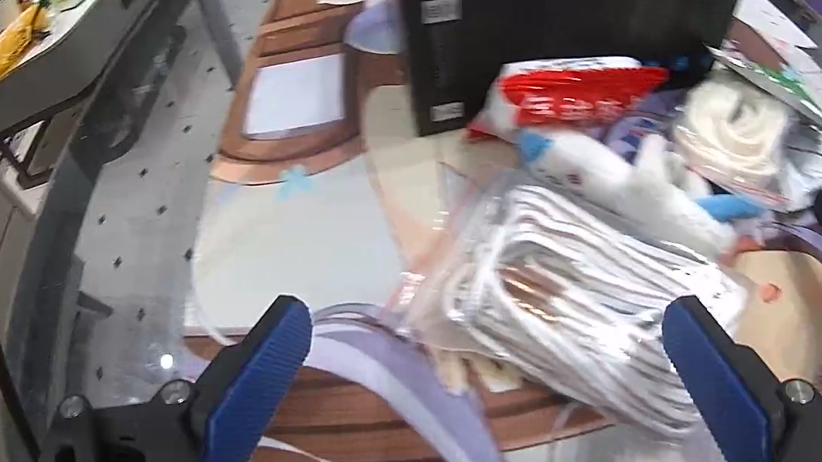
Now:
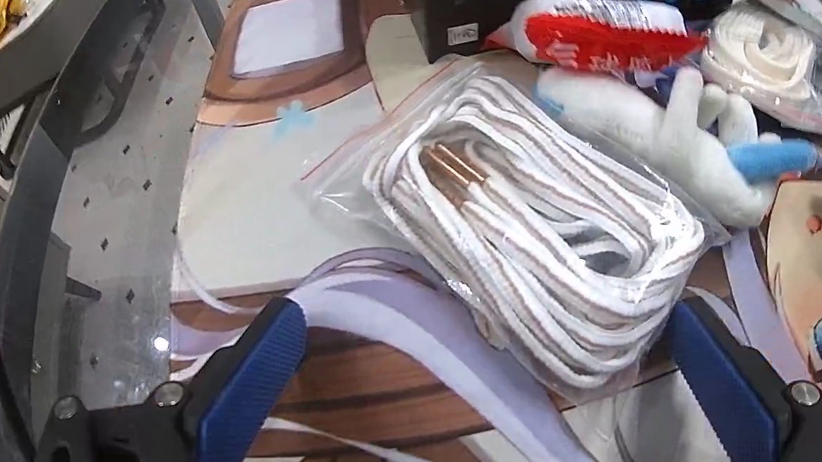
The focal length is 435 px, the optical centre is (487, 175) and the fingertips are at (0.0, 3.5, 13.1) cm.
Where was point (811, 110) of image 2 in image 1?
[772, 187]
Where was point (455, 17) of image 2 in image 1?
[438, 97]
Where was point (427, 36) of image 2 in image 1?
[416, 111]
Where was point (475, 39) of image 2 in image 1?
[460, 115]
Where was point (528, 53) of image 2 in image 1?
[506, 129]
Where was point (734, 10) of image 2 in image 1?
[711, 80]
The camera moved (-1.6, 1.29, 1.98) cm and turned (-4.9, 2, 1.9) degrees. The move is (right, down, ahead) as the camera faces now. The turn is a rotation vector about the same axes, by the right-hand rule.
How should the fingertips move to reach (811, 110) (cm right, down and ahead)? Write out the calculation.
Match in image 1: (772, 187)
Lens distortion: too large to triangulate
Estimated depth ≈ 13.9 cm
Right of the camera ≈ 13.1 cm
Down from the camera ≈ -2.6 cm
From the fingertips = (right, down, depth) - fingertips = (13.1, -2.6, 13.9) - (0.0, 3.5, 13.1) = (13.1, -6.1, 0.8) cm
Between the fingers? no
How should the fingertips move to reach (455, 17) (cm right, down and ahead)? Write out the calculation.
Match in image 1: (438, 97)
Lens distortion: too large to triangulate
Estimated depth ≈ 16.2 cm
Right of the camera ≈ -1.3 cm
Down from the camera ≈ -6.2 cm
From the fingertips = (right, down, depth) - fingertips = (-1.3, -6.2, 16.2) - (0.0, 3.5, 13.1) = (-1.3, -9.7, 3.1) cm
Between the fingers? no
